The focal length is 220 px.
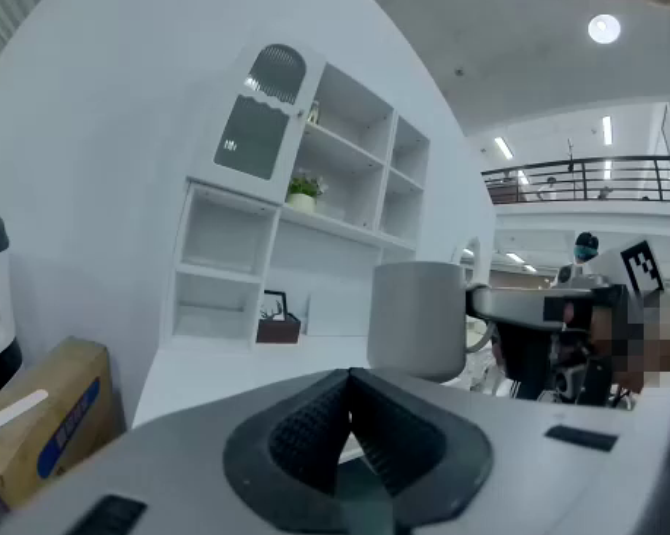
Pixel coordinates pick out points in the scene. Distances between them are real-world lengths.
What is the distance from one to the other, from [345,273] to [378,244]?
0.761 feet

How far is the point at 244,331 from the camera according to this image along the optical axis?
2.597 ft

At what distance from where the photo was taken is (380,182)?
2.979 feet

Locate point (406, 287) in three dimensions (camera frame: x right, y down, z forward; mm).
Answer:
(54, 16, 163)

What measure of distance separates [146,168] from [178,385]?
0.758 m

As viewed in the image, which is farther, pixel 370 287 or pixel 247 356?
pixel 370 287

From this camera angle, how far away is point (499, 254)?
16.348ft

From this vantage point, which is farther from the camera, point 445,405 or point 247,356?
point 247,356

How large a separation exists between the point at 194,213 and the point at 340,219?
65.3 centimetres

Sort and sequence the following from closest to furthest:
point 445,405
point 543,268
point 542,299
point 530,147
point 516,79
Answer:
point 445,405
point 542,299
point 516,79
point 530,147
point 543,268

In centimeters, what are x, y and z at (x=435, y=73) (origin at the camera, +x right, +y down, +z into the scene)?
(224.8, -437.5, 364.5)

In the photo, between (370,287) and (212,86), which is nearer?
(212,86)

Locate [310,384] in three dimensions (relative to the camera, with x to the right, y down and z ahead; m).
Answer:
(-0.012, 0.054, 0.095)

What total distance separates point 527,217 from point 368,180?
4.558m

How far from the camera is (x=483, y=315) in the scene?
0.524 ft

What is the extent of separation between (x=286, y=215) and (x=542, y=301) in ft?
2.613

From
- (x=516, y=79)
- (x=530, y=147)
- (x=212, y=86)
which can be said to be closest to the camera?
(x=212, y=86)

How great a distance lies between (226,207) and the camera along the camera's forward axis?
805 millimetres

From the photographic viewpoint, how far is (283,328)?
853mm

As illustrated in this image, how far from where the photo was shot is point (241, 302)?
88.7cm

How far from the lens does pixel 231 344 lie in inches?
27.99

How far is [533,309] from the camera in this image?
0.133 metres

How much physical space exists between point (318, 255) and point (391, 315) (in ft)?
2.970
